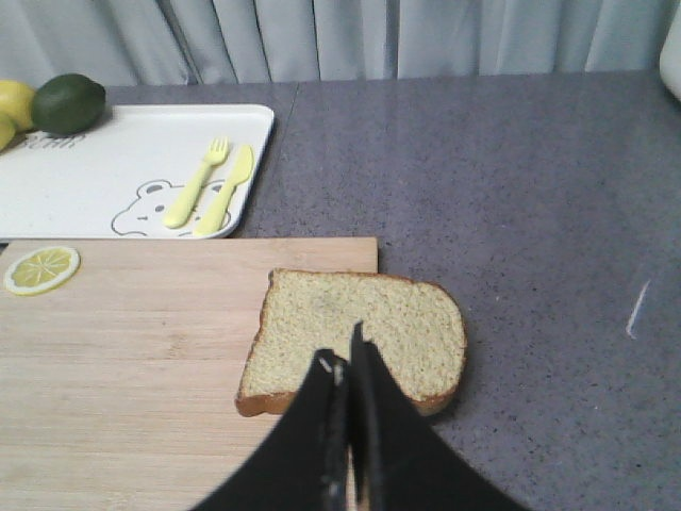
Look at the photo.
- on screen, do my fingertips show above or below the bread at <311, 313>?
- Below
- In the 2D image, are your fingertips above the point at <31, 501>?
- Yes
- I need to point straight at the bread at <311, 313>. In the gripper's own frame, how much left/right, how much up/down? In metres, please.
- Left: 0.023 metres / down: 0.104 metres
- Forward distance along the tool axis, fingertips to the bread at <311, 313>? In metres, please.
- 0.229 metres
